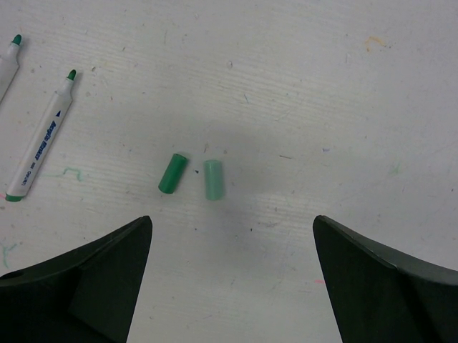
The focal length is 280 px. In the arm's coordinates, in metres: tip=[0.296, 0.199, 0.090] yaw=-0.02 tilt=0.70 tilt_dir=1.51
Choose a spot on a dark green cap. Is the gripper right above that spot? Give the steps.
Dark green cap: at (169, 182)
Spot straight below the gripper: (230, 180)
Error right in the image ≈ -0.046 m
Error up in the image ≈ 0.000 m
Image right, in the arm's axes = (cos(yaw), sin(yaw)) = (cos(-0.02), sin(-0.02)) = (1.000, -0.020)
Image up, in the arm's axes = (-sin(yaw), cos(yaw)) = (0.020, 1.000)
Move = error right × image right + error up × image up = -0.046 × (1.000, -0.020) + 0.000 × (0.020, 1.000) = (-0.046, 0.001) m
Goal = tip + move = (0.296, 0.199) + (-0.046, 0.001) = (0.250, 0.200) m
Length of the move = √((-0.046)² + 0.001²) = 0.046 m
Lined up (within 0.02 m)? 0.046 ≥ 0.02, so no
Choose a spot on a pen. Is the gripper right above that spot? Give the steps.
Pen: at (45, 133)
Spot straight below the gripper: (230, 180)
Error right in the image ≈ -0.136 m
Error up in the image ≈ 0.038 m
Image right, in the arm's axes = (cos(yaw), sin(yaw)) = (cos(-0.02), sin(-0.02)) = (1.000, -0.020)
Image up, in the arm's axes = (-sin(yaw), cos(yaw)) = (0.020, 1.000)
Move = error right × image right + error up × image up = -0.136 × (1.000, -0.020) + 0.038 × (0.020, 1.000) = (-0.135, 0.041) m
Goal = tip + move = (0.296, 0.199) + (-0.135, 0.041) = (0.161, 0.240) m
Length of the move = √((-0.135)² + 0.041²) = 0.141 m
Lined up (within 0.02 m)? 0.141 ≥ 0.02, so no
